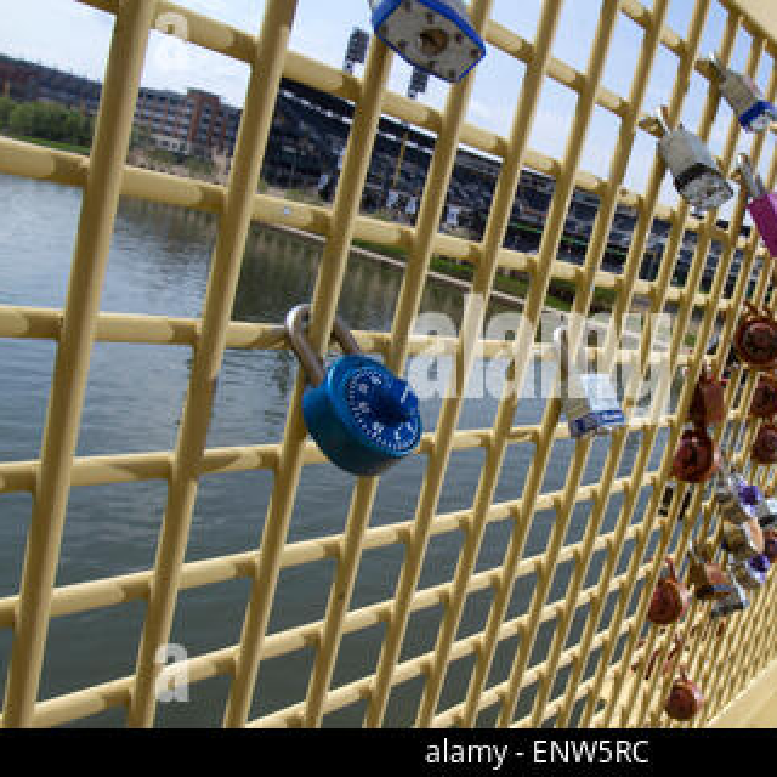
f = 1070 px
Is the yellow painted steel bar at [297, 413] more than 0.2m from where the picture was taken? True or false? true
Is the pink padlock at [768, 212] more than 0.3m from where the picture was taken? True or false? true
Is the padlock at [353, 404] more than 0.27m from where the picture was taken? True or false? true
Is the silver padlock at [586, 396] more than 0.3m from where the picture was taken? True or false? true
